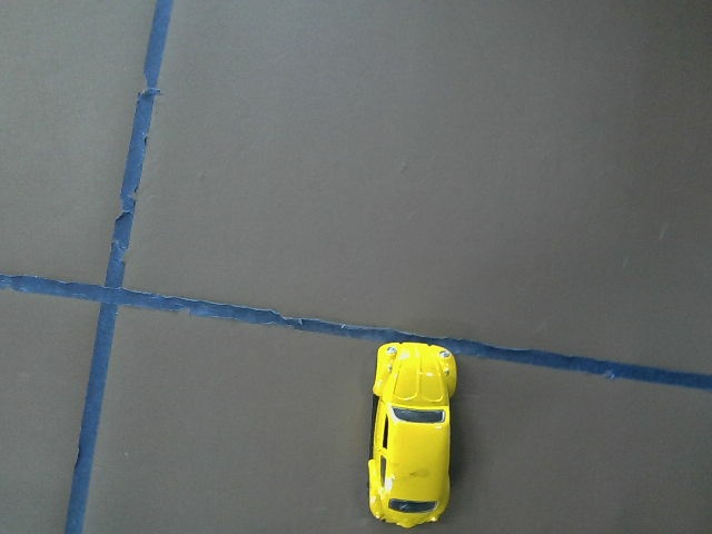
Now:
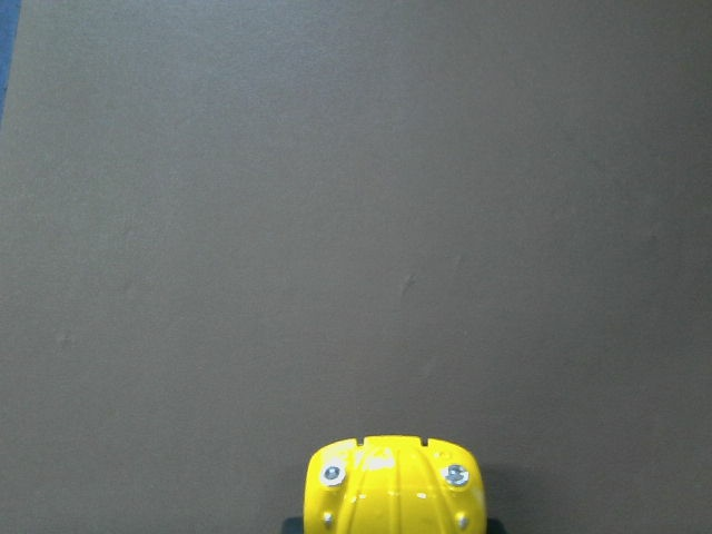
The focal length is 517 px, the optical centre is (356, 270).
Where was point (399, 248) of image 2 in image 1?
[401, 147]
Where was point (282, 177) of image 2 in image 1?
[337, 96]
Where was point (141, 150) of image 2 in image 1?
[254, 68]
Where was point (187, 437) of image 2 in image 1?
[271, 238]
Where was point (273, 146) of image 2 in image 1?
[333, 76]
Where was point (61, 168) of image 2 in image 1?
[204, 73]
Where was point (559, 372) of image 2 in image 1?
[480, 226]
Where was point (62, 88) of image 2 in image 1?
[206, 22]
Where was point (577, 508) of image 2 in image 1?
[480, 298]
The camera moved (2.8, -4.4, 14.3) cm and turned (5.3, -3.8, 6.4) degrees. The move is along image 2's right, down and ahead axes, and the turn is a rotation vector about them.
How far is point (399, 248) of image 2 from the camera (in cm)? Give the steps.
In image 1: (401, 147)
Lens distortion: small
Without the rotation = (401, 147) rotated by (-5.3, 3.8, -6.4) degrees = (423, 190)
Disparity in y = 190 − 248 = -58 px
Pixels from centre = 190 − 270 = -80 px
Depth = (focal length × move down − pixels from centre × move ahead) ÷ disparity = (517 × (-4.4) − (-80) × 14.3) ÷ (-58) = (-2274.8 − (-1144)) ÷ (-58) = -1130.8 ÷ (-58) = 19.5 cm
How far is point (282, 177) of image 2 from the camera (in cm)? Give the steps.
In image 1: (337, 96)
Lens distortion: small
Without the rotation = (337, 96) rotated by (-5.3, 3.8, -6.4) degrees = (355, 149)
Disparity in x = 355 − 282 = 73 px
Pixels from centre = 355 − 356 = -1 px
Depth = (focal length × move right − pixels from centre × move ahead) ÷ disparity = (517 × 2.8 − (-1) × 14.3) ÷ 73 = (1447.6 − (-14.3)) ÷ 73 = 1461.9 ÷ 73 = 20.0 cm
